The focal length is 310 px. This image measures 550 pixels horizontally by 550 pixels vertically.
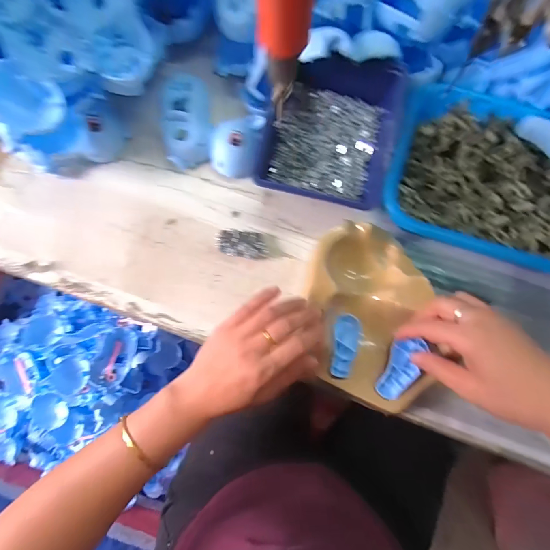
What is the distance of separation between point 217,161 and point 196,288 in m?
0.161

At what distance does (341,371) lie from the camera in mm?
325

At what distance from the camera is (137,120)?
0.415m

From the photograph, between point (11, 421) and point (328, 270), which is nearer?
point (328, 270)

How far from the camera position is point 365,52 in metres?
0.349

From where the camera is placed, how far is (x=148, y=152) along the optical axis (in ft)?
1.385

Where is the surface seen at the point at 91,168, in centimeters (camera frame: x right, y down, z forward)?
(-23.9, -13.8, 41.4)

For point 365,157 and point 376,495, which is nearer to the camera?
point 365,157

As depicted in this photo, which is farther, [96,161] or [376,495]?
[376,495]

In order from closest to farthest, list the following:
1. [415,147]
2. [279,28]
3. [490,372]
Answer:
[279,28] → [490,372] → [415,147]

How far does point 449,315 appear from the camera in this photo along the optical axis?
0.910ft

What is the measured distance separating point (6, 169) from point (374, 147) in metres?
0.470

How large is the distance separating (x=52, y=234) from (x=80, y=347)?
11.77 inches

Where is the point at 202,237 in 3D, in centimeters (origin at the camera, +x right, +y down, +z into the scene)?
(-9.3, -4.7, 40.0)

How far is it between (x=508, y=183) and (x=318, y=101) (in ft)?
0.796

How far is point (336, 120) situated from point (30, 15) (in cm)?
33.8

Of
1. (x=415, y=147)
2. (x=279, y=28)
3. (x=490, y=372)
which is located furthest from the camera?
(x=415, y=147)

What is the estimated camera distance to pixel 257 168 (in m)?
0.379

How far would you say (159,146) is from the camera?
422mm

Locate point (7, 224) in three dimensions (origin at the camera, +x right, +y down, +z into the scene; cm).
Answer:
(-33.0, -6.1, 38.5)

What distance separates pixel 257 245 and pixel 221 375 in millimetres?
164

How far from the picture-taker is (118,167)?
0.418 metres

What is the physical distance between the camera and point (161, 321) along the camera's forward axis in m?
0.360
